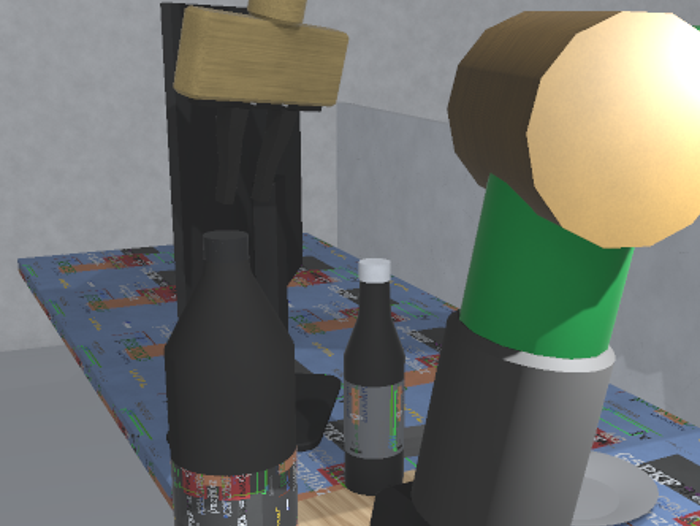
Compute the depth of the bottle near (374, 388) in camera coordinates.
~92.5cm
From the bottle near (374, 388), how far is the spot at (32, 518)?
~189.9cm
What's the distance from my viewpoint to the spot at (319, 438)?
~106.9cm
Between the spot at (479, 154) and the spot at (593, 517), which is further from where the shot was taken?
the spot at (593, 517)
From this vantage point, how far off is the spot at (32, 518)?
~254.7cm
When you look at this picture and think about how far things are from the camera, which would you say is nearer, the spot at (171, 57) or the spot at (553, 485)?
the spot at (553, 485)
What depth does the camera see the spot at (529, 460) at?
~29.9cm
What's the length of the vector from the spot at (529, 460) to the spot at (171, 57)?
~57.6cm
